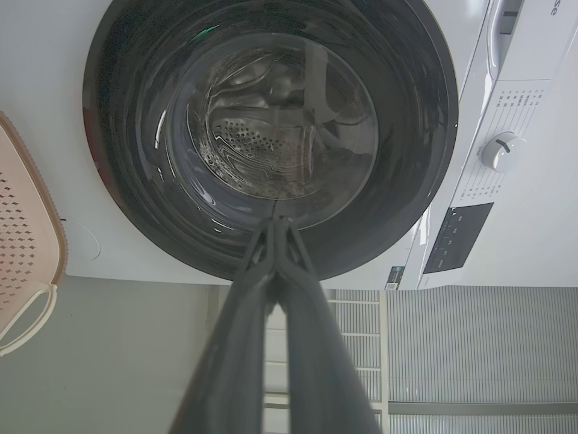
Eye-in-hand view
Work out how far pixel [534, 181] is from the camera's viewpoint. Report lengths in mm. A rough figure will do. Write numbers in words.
four hundred eighty-five millimetres
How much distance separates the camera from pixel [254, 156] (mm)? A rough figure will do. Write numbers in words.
five hundred six millimetres
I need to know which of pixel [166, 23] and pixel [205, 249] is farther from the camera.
pixel [205, 249]
